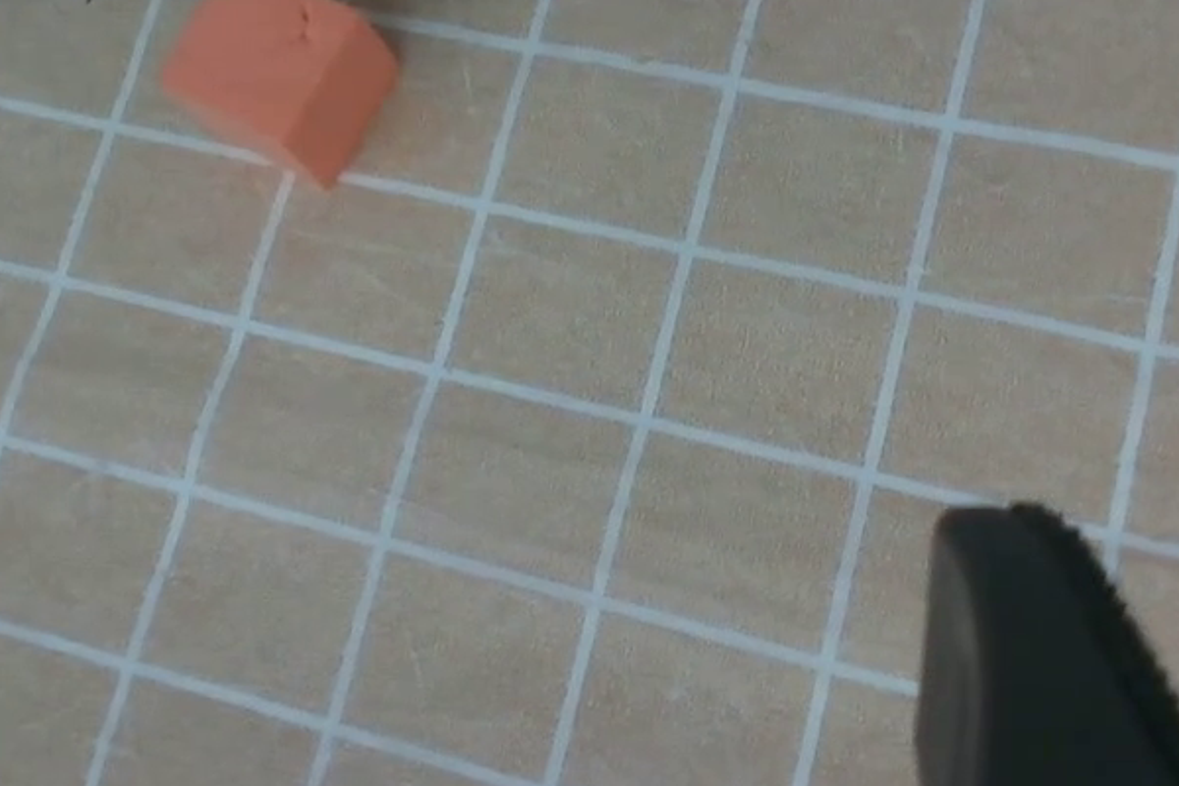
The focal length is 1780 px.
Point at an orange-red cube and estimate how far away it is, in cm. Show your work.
Location: (283, 67)
Endpoints: (188, 19), (373, 120)
Apparent size = √((373 - 188)² + (120 - 19)²) = 211 px
True size ≈ 4.7 cm
Distance from the camera = focal length · true size / apparent size = 1780 · 4.7 / 211 = 39.6 cm
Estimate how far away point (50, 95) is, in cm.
44.1
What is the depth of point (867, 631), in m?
0.359
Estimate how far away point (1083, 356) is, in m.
0.365
